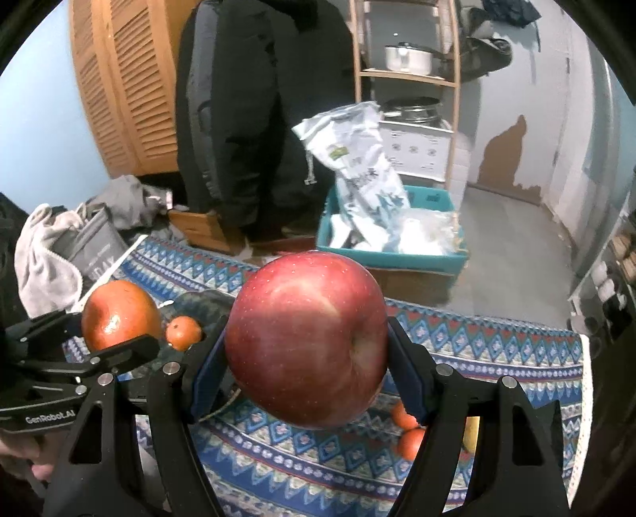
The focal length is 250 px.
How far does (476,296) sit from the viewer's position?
0.767m

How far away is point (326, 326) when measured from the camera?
7.2 cm

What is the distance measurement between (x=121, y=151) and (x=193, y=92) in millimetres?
644

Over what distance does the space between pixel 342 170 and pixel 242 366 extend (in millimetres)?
489

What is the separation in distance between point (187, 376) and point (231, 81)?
0.591m

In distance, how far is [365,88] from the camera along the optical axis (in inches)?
28.05

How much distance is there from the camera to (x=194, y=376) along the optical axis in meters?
0.069

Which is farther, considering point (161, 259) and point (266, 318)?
point (161, 259)

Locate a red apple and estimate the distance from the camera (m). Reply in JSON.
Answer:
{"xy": [306, 338], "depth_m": 0.071}

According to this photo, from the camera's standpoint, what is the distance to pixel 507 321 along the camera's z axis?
1.016 feet

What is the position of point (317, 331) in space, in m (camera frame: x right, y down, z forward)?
(0.003, 0.022, 0.071)

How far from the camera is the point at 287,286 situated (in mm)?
80

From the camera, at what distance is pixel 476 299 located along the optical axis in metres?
0.759

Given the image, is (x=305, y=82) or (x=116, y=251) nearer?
(x=305, y=82)

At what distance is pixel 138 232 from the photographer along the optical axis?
2.779 feet

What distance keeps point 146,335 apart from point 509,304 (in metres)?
1.081

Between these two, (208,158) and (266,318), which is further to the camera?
(208,158)

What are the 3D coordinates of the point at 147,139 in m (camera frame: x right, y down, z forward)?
(-0.613, -0.451, 0.715)
